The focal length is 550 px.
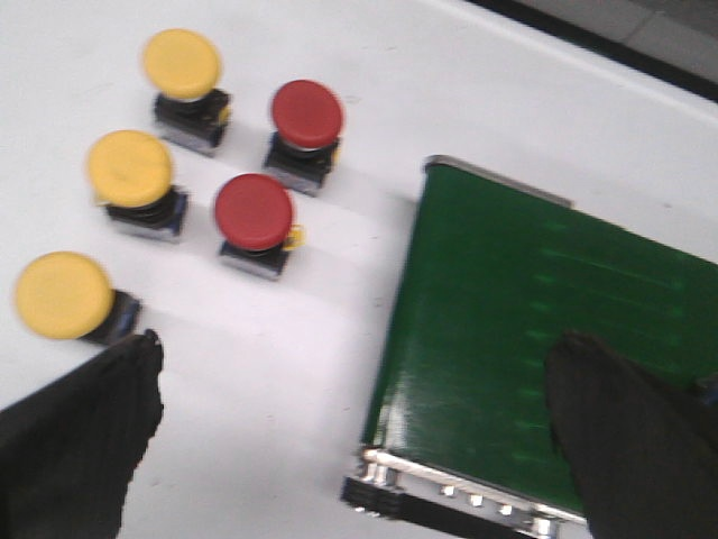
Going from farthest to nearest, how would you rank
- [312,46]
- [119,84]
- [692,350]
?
[312,46] → [119,84] → [692,350]

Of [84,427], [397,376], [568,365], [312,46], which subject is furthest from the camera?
[312,46]

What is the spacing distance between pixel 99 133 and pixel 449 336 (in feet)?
0.78

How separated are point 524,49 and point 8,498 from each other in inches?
16.75

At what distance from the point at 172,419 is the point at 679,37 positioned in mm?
426

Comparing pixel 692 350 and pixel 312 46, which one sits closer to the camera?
pixel 692 350

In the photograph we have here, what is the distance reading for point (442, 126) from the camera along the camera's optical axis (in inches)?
14.98

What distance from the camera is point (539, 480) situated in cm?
25.4

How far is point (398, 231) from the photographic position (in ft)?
1.15

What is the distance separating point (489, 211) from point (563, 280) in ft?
0.17

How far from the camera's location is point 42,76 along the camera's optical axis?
0.33 metres

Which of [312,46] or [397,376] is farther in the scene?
[312,46]

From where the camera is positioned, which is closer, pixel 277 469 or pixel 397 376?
pixel 397 376

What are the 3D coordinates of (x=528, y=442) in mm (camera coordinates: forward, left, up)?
(259, -79, -93)

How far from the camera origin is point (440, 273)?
0.28m

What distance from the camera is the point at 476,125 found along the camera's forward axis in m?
0.39

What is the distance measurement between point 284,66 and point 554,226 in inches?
8.02

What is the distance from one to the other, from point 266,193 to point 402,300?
8.4 centimetres

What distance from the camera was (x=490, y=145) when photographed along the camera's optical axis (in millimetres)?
384

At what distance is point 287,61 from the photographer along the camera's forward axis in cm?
37.2

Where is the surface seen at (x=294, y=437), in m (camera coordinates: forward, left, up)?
(0.303, 0.036, -0.106)

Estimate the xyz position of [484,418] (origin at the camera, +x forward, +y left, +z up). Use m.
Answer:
(0.258, -0.058, -0.081)

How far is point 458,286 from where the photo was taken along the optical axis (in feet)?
0.90
